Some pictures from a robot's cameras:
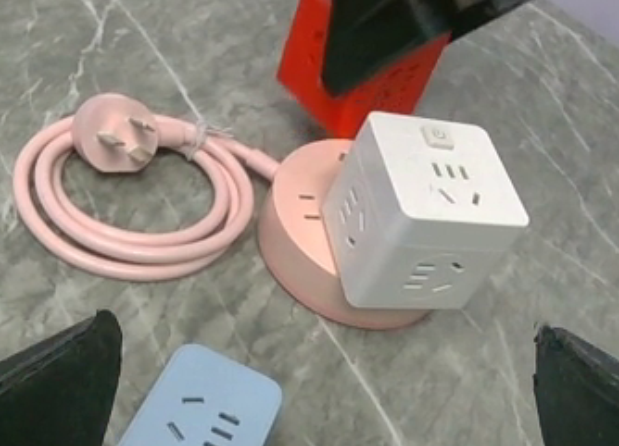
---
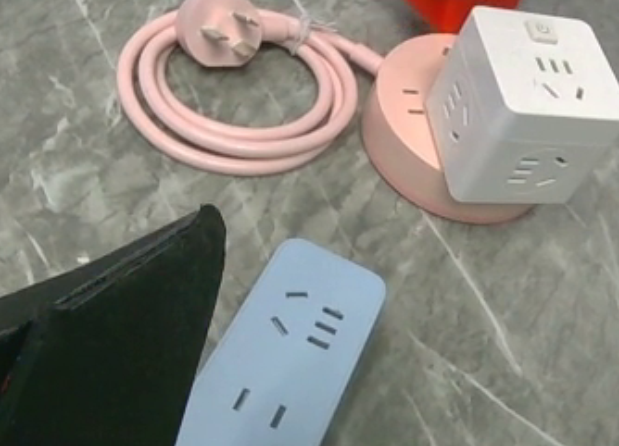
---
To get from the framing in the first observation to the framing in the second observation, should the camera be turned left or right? Left
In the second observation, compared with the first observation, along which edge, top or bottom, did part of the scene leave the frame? Top
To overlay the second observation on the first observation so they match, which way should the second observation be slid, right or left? Left
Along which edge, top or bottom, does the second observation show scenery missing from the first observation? Bottom
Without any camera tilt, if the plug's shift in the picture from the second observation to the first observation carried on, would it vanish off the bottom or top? Bottom
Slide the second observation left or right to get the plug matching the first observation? Left
